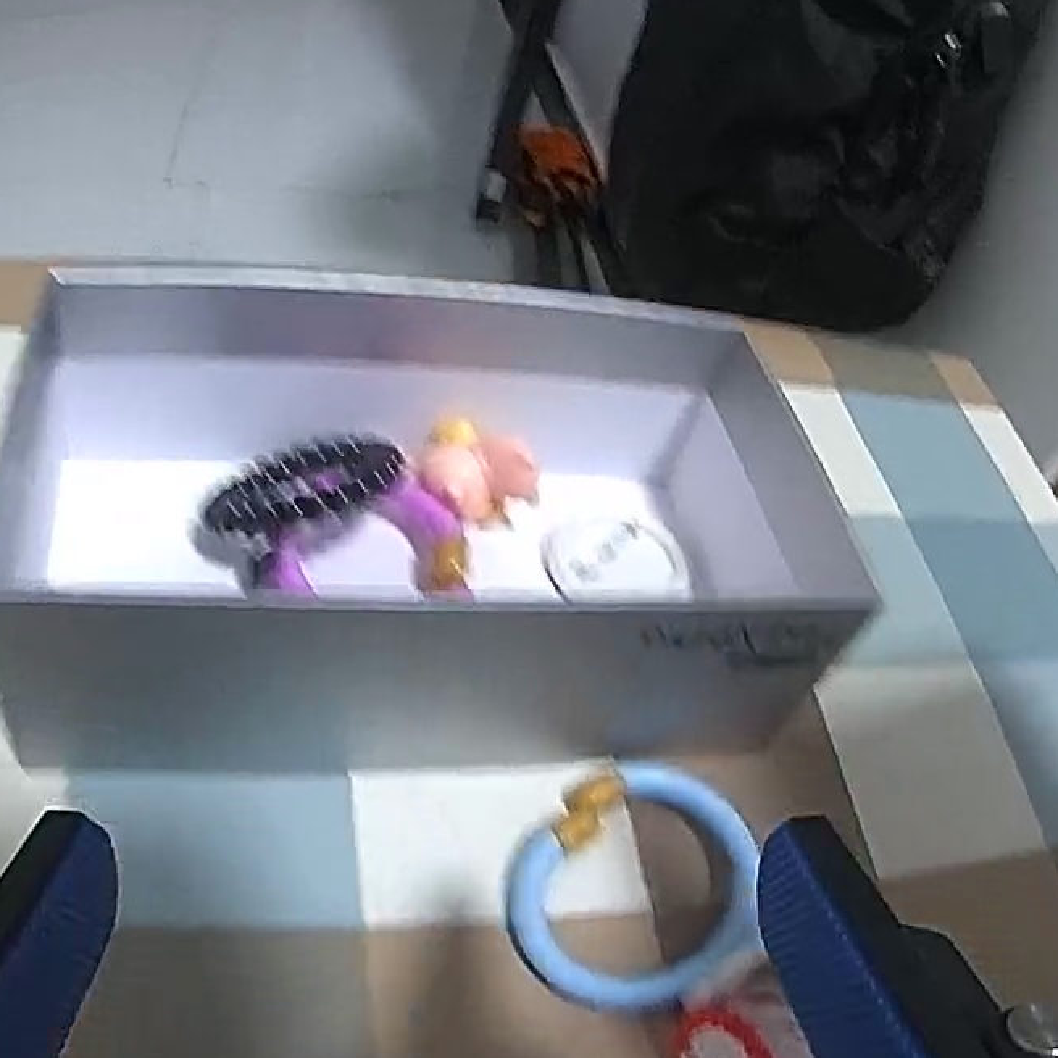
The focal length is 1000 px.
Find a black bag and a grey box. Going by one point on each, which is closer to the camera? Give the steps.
Black bag: at (841, 28), depth ≈ 40.9 cm
Grey box: at (124, 647), depth ≈ 16.9 cm
Comparison: 16.9 < 40.9
Answer: grey box
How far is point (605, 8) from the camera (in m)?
1.13
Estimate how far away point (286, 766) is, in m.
0.21
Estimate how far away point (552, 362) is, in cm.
25.3
